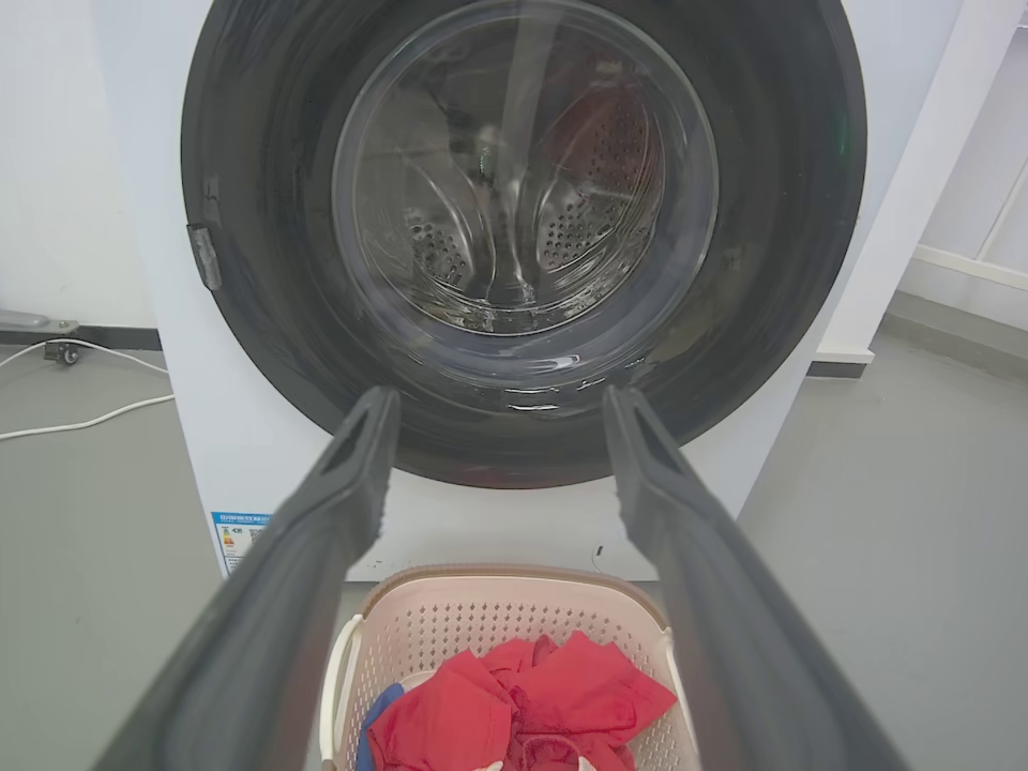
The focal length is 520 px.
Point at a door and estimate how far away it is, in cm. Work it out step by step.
Pixel: (277, 268)
Edges: (193, 244), (846, 244)
Span in the image = 846 - 193 = 653 px
True span ≈ 48.5 cm
Depth = focal length × true span / span in the image = 520 × 48.5 / 653 = 38.6 cm
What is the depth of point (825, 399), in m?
1.175
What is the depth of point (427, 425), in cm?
47.4
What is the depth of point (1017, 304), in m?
1.511
